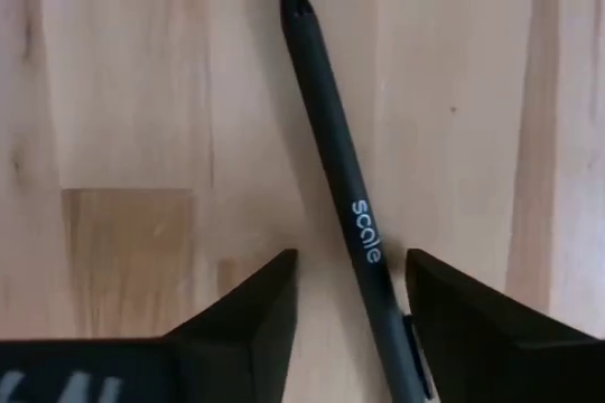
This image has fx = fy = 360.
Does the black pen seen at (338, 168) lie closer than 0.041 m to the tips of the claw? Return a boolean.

true

